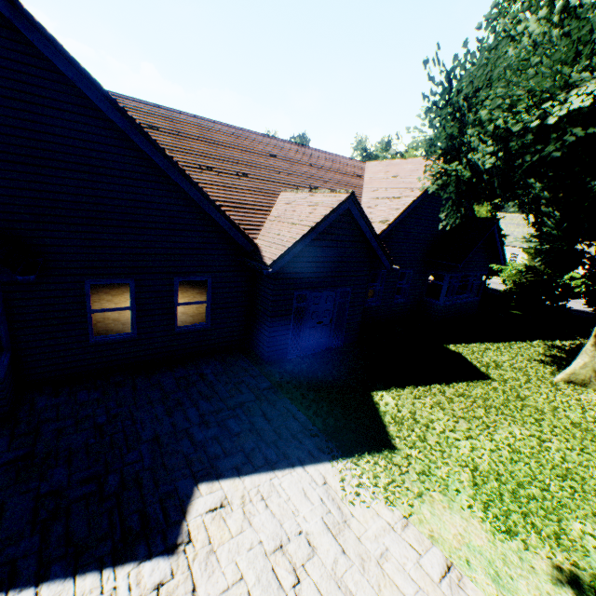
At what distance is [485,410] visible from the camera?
8.12 m

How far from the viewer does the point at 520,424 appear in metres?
7.62

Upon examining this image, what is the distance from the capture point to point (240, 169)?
11.1m

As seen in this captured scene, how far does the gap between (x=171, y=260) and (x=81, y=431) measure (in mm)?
4312

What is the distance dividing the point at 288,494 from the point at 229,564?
1.33 meters

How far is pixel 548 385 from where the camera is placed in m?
9.80

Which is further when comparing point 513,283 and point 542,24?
point 513,283

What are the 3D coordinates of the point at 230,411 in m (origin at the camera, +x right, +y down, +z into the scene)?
(-1.59, 2.66, 7.00)

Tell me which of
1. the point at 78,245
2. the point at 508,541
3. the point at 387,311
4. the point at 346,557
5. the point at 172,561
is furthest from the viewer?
the point at 387,311

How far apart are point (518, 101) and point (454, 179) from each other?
11.8ft

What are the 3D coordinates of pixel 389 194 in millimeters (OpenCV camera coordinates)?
(4187, -4739, 13602)

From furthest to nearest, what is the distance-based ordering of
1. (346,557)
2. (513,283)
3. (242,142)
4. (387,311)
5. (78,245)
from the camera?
(513,283) → (387,311) → (242,142) → (78,245) → (346,557)

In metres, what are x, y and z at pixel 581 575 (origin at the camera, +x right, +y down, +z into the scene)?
(4.14, 4.06, 4.36)

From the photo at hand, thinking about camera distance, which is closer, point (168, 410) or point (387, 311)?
point (168, 410)

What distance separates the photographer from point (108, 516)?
443cm

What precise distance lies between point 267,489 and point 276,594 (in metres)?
1.48

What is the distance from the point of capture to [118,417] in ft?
21.0

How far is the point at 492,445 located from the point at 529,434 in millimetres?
1273

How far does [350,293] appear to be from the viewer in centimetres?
1075

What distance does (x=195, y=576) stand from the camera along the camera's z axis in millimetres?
3836

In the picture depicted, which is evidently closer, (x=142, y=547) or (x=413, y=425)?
(x=142, y=547)

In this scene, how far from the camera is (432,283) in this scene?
1994 centimetres

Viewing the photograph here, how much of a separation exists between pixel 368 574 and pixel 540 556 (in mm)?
2796
